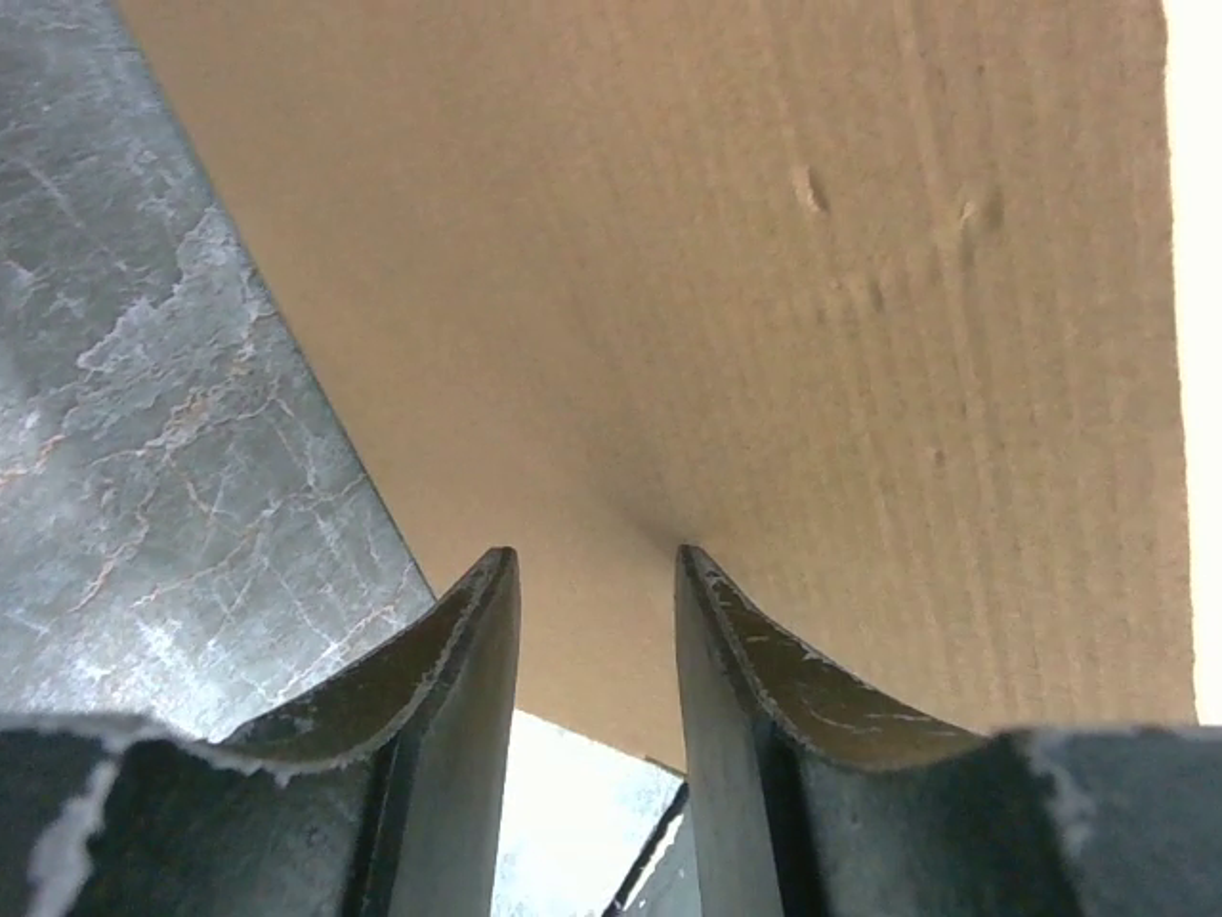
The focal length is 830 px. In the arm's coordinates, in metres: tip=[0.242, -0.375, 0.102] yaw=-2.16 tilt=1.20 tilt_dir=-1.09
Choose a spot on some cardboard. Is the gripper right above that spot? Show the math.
Cardboard: at (762, 277)
Spot straight below the gripper: (310, 553)
Error right in the image ≈ -0.023 m, after correcting for the viewing angle (in raw pixels, the point is right of the landing spot)
Error up in the image ≈ 0.039 m
Image right, in the arm's axes = (cos(yaw), sin(yaw)) = (cos(-2.16), sin(-2.16)) = (-0.556, -0.831)
Image up, in the arm's axes = (-sin(yaw), cos(yaw)) = (0.831, -0.556)
Move = error right × image right + error up × image up = -0.023 × (-0.556, -0.831) + 0.039 × (0.831, -0.556) = (0.045, -0.003) m
Goal = tip + move = (0.242, -0.375) + (0.045, -0.003) = (0.287, -0.378) m
Length of the move = √(0.045² + (-0.003)²) = 0.045 m
Lined up (within 0.02 m)? 0.045 ≥ 0.02, so no
